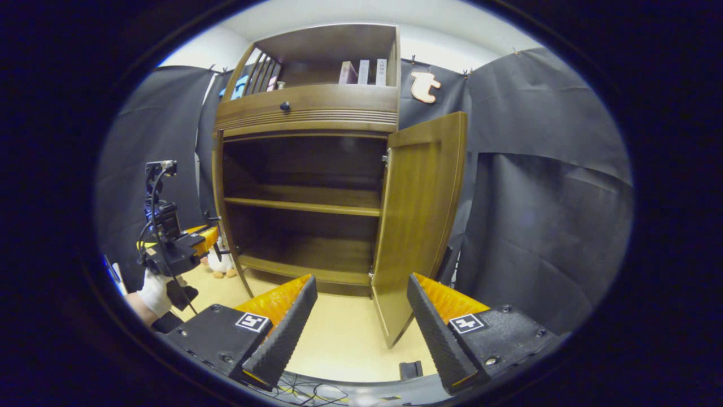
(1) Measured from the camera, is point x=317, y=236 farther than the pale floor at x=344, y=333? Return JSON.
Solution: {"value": true}
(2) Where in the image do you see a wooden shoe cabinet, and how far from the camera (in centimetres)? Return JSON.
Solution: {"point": [308, 108], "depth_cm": 37.6}
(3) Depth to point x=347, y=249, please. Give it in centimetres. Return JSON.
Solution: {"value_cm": 76.6}
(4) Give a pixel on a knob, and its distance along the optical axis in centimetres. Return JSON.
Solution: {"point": [284, 106], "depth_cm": 35.7}
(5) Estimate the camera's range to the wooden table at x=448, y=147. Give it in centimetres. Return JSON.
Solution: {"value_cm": null}
